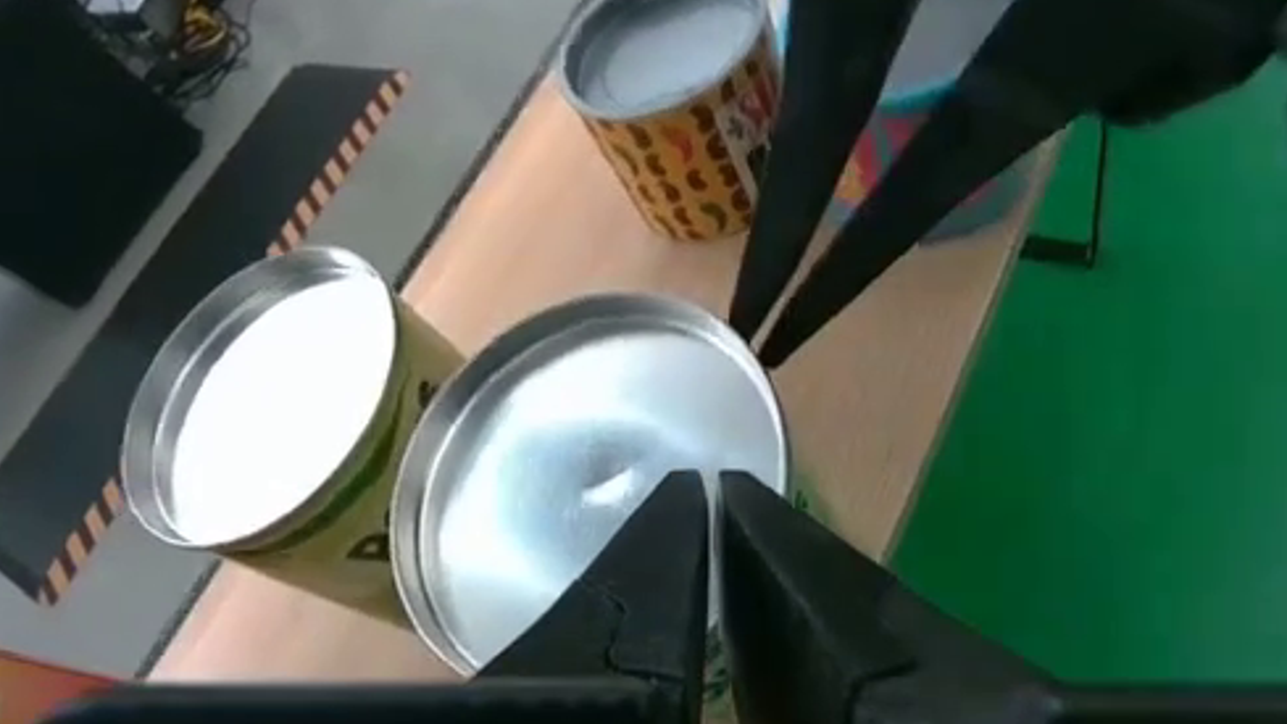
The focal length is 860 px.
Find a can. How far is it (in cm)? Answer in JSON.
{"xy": [298, 367], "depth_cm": 17.2}
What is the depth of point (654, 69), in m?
0.247
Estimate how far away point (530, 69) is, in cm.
206.7
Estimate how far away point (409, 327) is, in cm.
17.2
